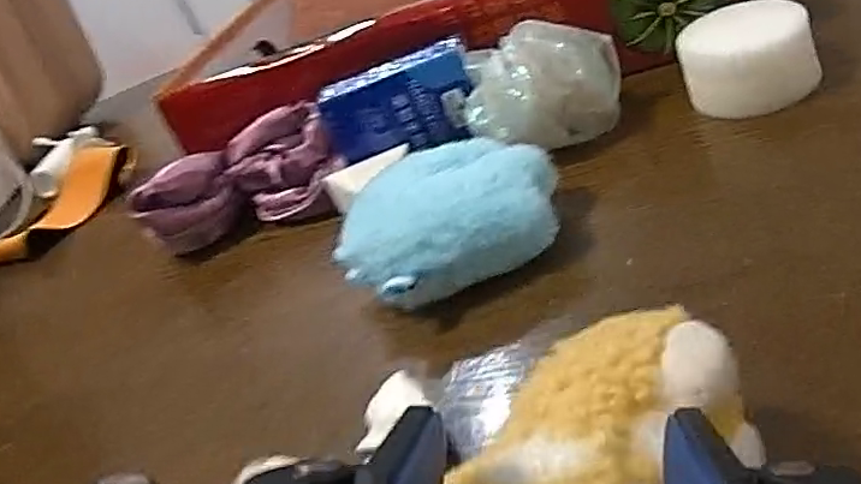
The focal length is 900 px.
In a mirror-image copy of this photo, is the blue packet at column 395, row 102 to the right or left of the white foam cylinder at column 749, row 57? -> right
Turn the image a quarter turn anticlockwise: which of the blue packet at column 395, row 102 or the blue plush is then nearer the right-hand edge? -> the blue plush
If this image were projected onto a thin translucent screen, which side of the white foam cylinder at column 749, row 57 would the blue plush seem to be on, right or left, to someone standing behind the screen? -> right
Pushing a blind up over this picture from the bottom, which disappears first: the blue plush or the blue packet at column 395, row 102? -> the blue plush
